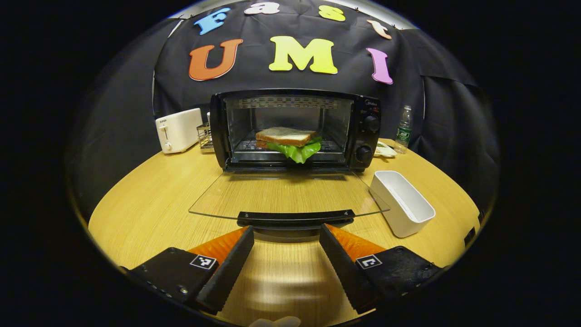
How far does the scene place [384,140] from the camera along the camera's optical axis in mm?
553

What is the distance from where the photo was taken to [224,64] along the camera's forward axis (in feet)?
1.49

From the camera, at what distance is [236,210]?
0.20 meters

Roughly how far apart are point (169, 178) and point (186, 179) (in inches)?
2.40

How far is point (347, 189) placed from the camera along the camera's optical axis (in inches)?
9.66

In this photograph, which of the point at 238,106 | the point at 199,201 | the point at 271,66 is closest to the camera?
the point at 199,201

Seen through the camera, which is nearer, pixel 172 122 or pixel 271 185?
pixel 271 185

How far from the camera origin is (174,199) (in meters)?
0.20

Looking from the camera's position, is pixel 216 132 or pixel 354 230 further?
pixel 216 132

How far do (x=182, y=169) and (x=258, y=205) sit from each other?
0.26 m

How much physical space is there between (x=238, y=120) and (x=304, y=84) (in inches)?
16.11

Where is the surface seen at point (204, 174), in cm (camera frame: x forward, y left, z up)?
(28.7, 18.9, -1.9)

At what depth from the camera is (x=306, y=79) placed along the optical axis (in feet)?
1.72

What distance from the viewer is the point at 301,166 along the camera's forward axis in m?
0.28

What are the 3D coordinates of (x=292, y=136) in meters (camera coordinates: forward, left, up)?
(0.263, -0.006, 0.066)

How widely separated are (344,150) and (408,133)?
34.1cm

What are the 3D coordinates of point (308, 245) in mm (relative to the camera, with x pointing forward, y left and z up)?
(153, -24, -109)

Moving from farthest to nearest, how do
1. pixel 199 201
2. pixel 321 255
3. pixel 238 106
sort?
pixel 238 106 → pixel 199 201 → pixel 321 255

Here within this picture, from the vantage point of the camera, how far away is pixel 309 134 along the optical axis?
275 mm

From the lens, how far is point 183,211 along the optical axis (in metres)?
0.18

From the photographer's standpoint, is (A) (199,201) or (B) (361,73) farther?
(B) (361,73)

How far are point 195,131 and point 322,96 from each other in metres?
0.48

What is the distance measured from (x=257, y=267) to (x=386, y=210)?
193 mm
